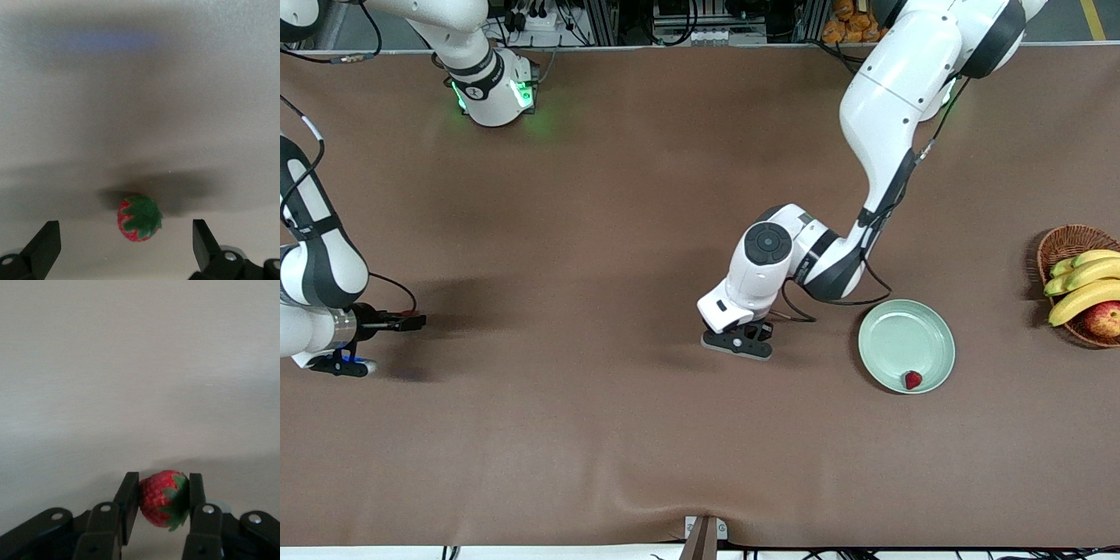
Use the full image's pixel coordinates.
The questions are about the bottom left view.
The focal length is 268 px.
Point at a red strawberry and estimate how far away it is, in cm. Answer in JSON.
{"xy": [159, 497], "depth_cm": 14.6}
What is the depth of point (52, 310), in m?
0.190
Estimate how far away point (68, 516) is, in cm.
10.9
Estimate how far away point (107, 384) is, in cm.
19.0
